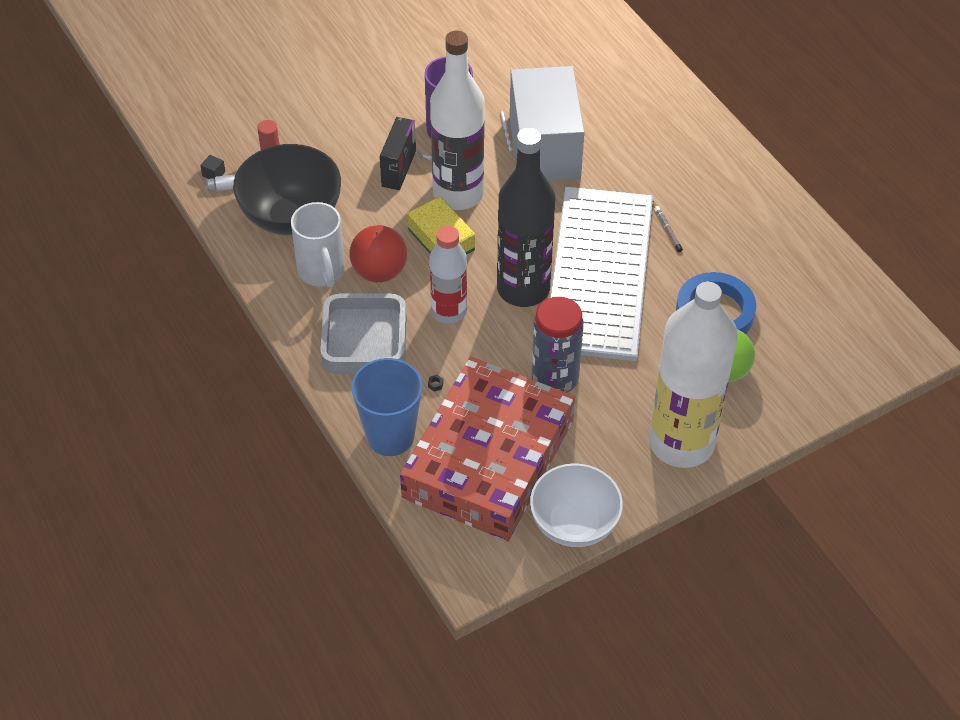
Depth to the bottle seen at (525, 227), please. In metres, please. 2.19
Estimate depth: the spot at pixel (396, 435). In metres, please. 2.13
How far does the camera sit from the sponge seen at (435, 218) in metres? 2.38
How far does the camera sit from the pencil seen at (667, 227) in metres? 2.41
